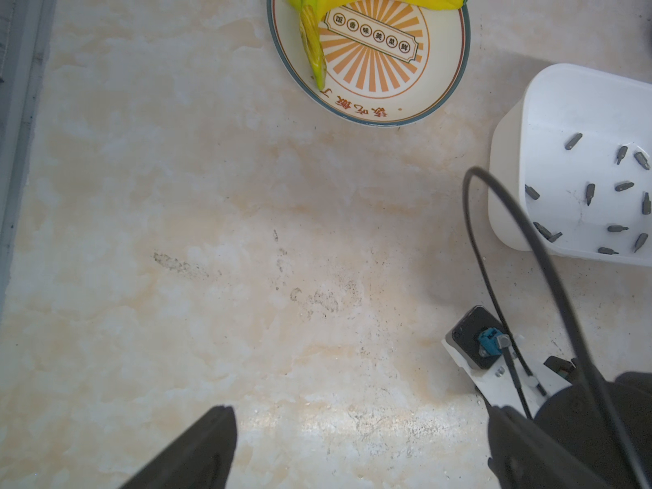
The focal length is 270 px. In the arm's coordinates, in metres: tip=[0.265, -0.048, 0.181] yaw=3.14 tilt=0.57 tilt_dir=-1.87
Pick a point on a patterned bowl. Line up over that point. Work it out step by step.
Patterned bowl: at (394, 46)
Where the gripper would land: (316, 323)
Offset right in the image ≈ 0.080 m
Offset up in the image ≈ 0.262 m
Image right, in the arm's axes = (cos(yaw), sin(yaw)) = (cos(3.14), sin(3.14)) = (-1.000, 0.002)
Image up, in the arm's axes = (-sin(yaw), cos(yaw)) = (-0.002, -1.000)
Move = offset right × image right + offset up × image up = 0.080 × (-1.000, 0.002) + 0.262 × (-0.002, -1.000) = (-0.081, -0.262) m
Goal = tip + move = (0.265, -0.048) + (-0.081, -0.262) = (0.184, -0.310) m
Length of the move = √((-0.081)² + (-0.262)²) = 0.274 m
Already lined up (within 0.02 m)? 0.274 ≥ 0.02, so no
